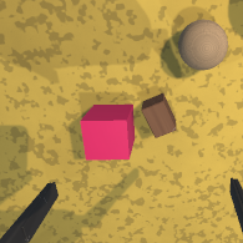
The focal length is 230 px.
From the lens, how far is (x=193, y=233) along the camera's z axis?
27.8 cm

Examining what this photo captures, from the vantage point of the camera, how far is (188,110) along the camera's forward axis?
212 mm

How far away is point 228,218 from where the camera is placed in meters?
0.26

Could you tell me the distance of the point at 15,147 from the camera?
268 mm

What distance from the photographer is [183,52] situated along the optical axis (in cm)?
16.2
